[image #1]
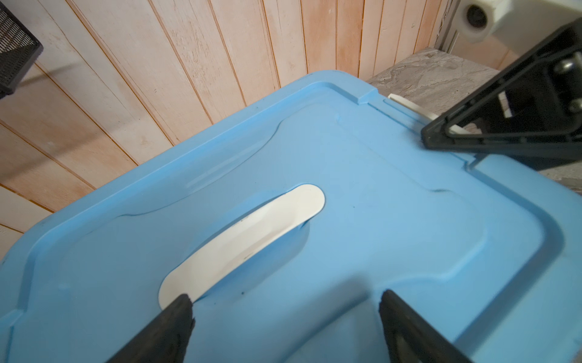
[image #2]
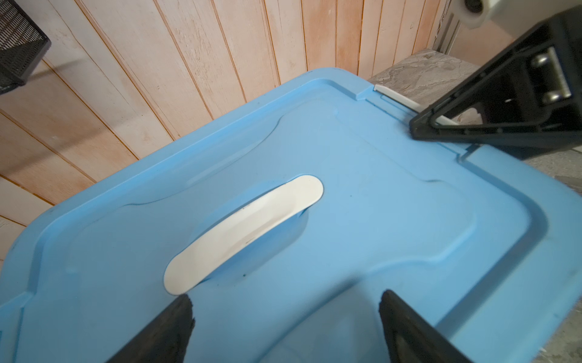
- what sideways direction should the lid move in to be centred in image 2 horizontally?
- Left.
